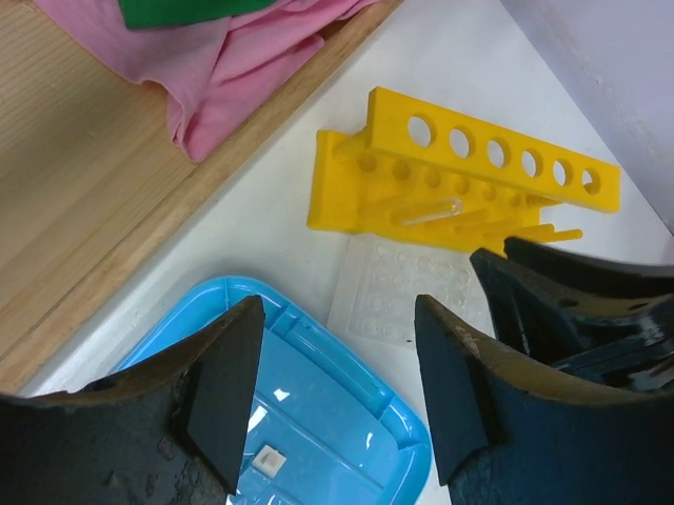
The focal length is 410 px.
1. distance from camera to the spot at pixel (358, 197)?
32 cm or so.
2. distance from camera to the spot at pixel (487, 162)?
28 cm or so.
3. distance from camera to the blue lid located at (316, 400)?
30 cm or so.
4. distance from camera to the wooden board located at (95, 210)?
25 cm or so.
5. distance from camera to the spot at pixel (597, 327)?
18 cm or so.
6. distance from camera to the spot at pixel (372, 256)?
34 cm or so.
